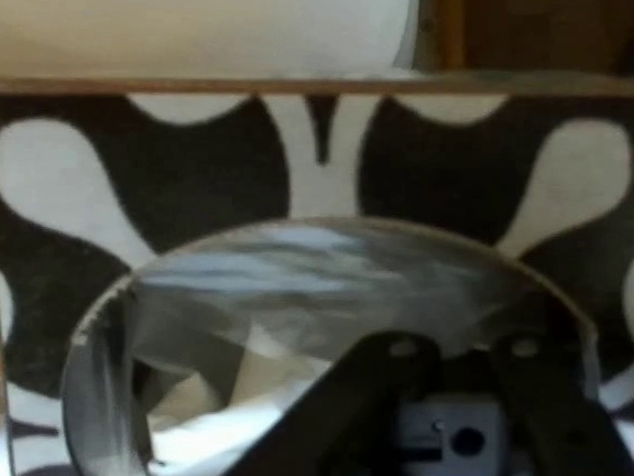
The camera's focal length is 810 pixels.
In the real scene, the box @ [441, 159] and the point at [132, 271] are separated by 5.4 centimeters, point to point.
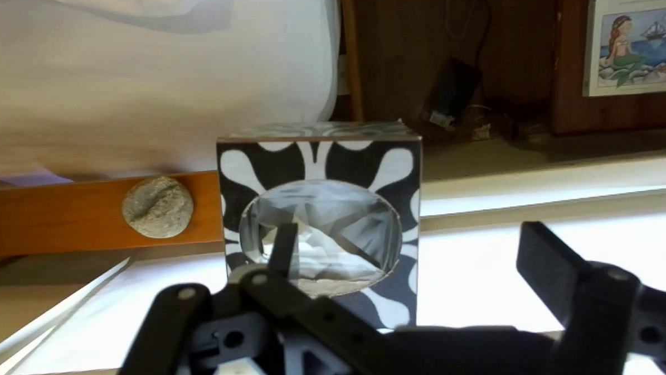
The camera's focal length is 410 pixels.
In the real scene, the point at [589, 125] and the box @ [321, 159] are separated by 66.9 centimeters, point to point.
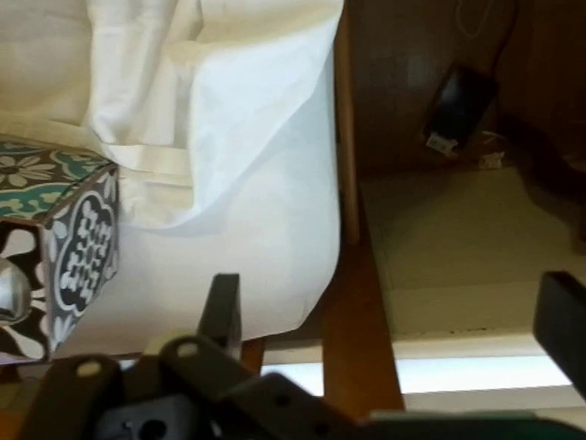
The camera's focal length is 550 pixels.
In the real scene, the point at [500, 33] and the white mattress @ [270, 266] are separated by 90.8 centimeters, point to point.
